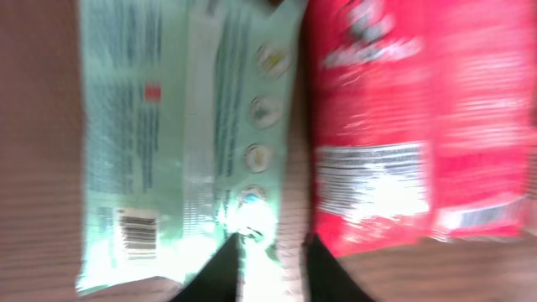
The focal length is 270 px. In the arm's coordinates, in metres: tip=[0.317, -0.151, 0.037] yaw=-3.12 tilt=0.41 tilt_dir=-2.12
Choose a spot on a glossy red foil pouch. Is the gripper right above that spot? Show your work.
Glossy red foil pouch: at (411, 126)
Where the gripper would land: (256, 224)
Gap right in the picture ≈ 0.061 m
Gap up in the picture ≈ 0.043 m
Picture right, in the arm's axes = (cos(yaw), sin(yaw)) = (cos(-3.12), sin(-3.12)) = (-1.000, -0.022)
Picture up, in the arm's axes = (-sin(yaw), cos(yaw)) = (0.022, -1.000)
Move = gap right × picture right + gap up × picture up = 0.061 × (-1.000, -0.022) + 0.043 × (0.022, -1.000) = (-0.060, -0.044) m
Target = tip + move = (0.317, -0.151) + (-0.060, -0.044) = (0.257, -0.195) m
Distance to move = √((-0.060)² + (-0.044)²) = 0.074 m
Lined up (within 0.02 m)? 0.074 ≥ 0.02, so no
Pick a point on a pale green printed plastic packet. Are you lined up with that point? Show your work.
Pale green printed plastic packet: at (169, 143)
Where the gripper would land: (256, 224)
Gap right in the picture ≈ -0.033 m
Gap up in the picture ≈ 0.036 m
Picture right, in the arm's axes = (cos(yaw), sin(yaw)) = (cos(-3.12), sin(-3.12)) = (-1.000, -0.022)
Picture up, in the arm's axes = (-sin(yaw), cos(yaw)) = (0.022, -1.000)
Move = gap right × picture right + gap up × picture up = -0.033 × (-1.000, -0.022) + 0.036 × (0.022, -1.000) = (0.034, -0.035) m
Target = tip + move = (0.317, -0.151) + (0.034, -0.035) = (0.351, -0.186) m
Distance to move = √(0.034² + (-0.035)²) = 0.049 m
Lined up (within 0.02 m)? 0.049 ≥ 0.02, so no
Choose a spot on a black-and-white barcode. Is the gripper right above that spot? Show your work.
Black-and-white barcode: at (138, 235)
Where the gripper would land: (256, 224)
Gap right in the picture ≈ -0.047 m
Gap up in the picture ≈ -0.001 m
Picture right, in the arm's axes = (cos(yaw), sin(yaw)) = (cos(-3.12), sin(-3.12)) = (-1.000, -0.022)
Picture up, in the arm's axes = (-sin(yaw), cos(yaw)) = (0.022, -1.000)
Move = gap right × picture right + gap up × picture up = -0.047 × (-1.000, -0.022) + (-0.001) × (0.022, -1.000) = (0.047, 0.002) m
Target = tip + move = (0.317, -0.151) + (0.047, 0.002) = (0.364, -0.149) m
Distance to move = √(0.047² + 0.002²) = 0.047 m
Lined up (within 0.02 m)? 0.047 ≥ 0.02, so no
